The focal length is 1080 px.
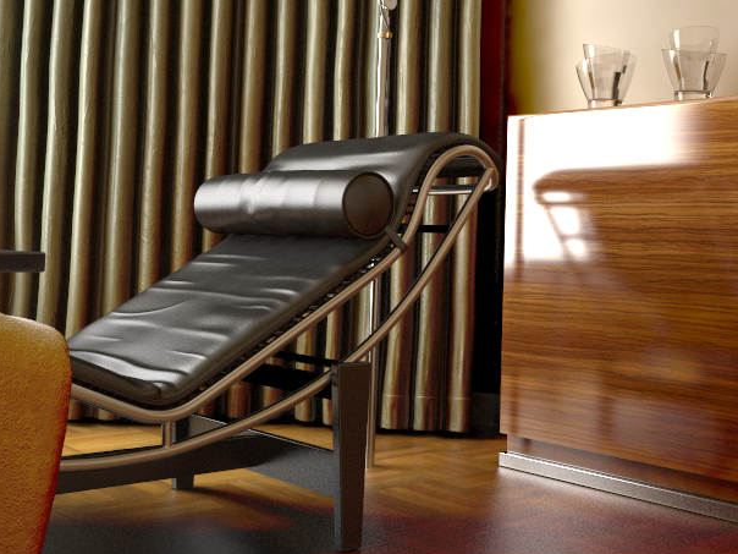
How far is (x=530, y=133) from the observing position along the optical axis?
2685 millimetres

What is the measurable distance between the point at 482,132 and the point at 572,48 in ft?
1.36

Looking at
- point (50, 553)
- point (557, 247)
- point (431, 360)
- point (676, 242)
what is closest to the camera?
point (50, 553)

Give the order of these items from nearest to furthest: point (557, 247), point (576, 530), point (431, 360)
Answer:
1. point (576, 530)
2. point (557, 247)
3. point (431, 360)

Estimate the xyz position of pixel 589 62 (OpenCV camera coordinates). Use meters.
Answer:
(0.55, -0.54, 2.65)

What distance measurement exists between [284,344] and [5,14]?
191 centimetres

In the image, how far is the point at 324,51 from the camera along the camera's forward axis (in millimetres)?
3264

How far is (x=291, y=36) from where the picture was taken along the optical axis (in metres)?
3.28

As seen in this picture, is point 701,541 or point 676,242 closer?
point 701,541

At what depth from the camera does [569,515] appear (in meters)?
2.30

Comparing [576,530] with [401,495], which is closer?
[576,530]

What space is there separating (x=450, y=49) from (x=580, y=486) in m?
1.35

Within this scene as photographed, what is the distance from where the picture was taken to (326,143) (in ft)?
8.16

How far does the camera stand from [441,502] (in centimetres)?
241

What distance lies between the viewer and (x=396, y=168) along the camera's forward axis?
2162mm

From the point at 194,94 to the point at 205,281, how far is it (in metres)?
1.16

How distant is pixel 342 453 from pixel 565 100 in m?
1.57

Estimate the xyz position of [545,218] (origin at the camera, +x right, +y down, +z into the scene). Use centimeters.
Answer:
(44, -14, 265)

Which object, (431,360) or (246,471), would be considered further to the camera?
(431,360)

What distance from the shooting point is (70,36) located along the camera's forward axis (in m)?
3.30

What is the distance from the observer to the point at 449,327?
3.23m

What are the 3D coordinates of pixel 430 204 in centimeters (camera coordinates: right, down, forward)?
(18, -21, 317)

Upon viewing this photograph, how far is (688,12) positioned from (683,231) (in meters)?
0.81
